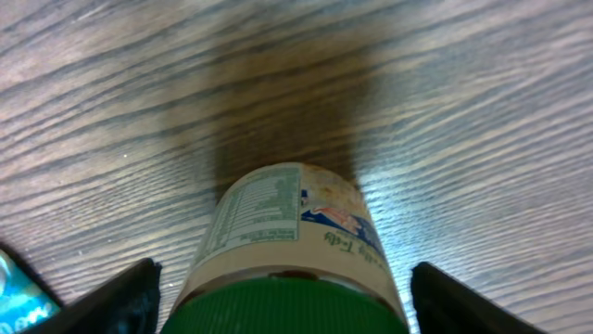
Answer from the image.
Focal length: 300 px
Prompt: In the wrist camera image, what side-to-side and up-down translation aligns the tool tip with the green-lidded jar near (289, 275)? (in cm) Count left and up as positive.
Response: [0.1, 2.2]

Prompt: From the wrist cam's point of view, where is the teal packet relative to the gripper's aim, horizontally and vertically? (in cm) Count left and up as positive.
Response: [12.7, -5.0]

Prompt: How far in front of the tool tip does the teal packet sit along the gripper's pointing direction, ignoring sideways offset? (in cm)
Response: 2.9

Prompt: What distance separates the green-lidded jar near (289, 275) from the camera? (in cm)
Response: 6.6

